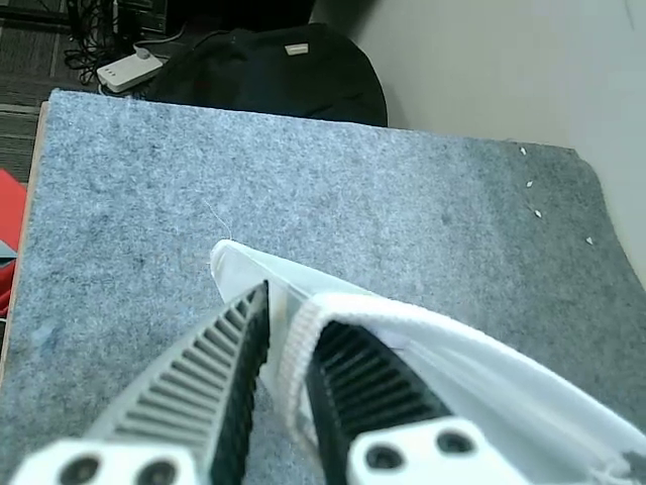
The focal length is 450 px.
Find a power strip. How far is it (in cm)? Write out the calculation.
Location: (129, 69)
Edges: (102, 84), (157, 58)
Size in the image = √((157 - 102)² + (84 - 58)²) = 61 px
Physical size ≈ 20.2 cm
Distance from the camera = focal length · physical size / size in the image = 450 · 20.2 / 61 = 149.0 cm
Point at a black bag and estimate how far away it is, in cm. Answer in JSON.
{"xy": [274, 76], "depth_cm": 89.0}
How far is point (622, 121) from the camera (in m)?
0.58
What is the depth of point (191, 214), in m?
0.41
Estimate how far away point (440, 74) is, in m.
0.96
